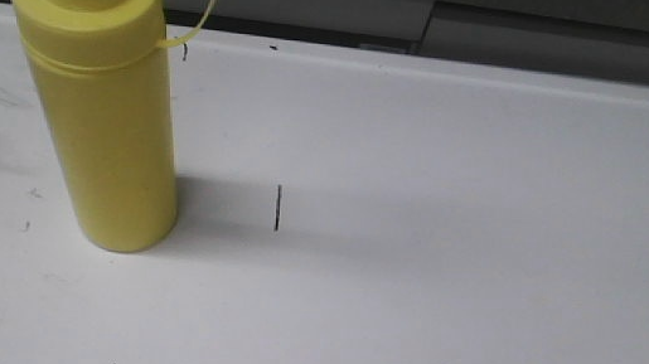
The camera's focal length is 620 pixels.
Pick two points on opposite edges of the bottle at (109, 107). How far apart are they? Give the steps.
Real span ≈ 5.8 cm
Edges: (49, 125), (169, 90)
Apparent span = sqrt((169 - 49)^2 + (125 - 90)^2) = 125 px
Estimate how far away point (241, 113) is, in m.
0.454
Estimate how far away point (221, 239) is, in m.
0.397
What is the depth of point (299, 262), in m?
0.394
